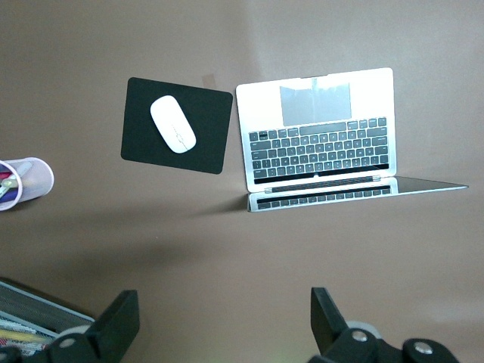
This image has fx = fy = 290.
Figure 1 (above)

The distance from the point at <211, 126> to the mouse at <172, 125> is 7.7 centimeters.
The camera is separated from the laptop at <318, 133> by 57.4 centimeters.
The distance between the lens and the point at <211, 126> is 57.7 centimeters.
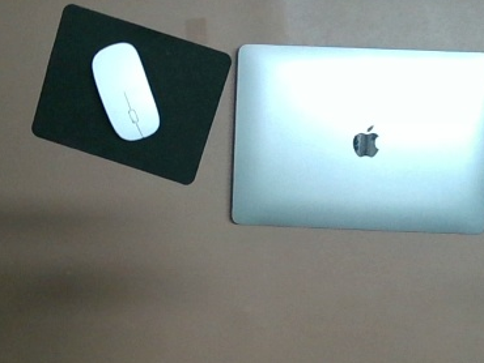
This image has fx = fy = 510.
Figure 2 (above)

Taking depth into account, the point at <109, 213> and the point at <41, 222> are 8.6 centimeters apart.
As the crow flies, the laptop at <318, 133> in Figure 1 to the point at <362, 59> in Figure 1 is 16.1 centimeters.
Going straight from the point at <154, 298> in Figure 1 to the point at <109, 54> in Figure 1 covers 50.6 centimeters.
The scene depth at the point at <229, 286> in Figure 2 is 62.4 centimeters.
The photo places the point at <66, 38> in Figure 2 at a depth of 58.6 centimeters.
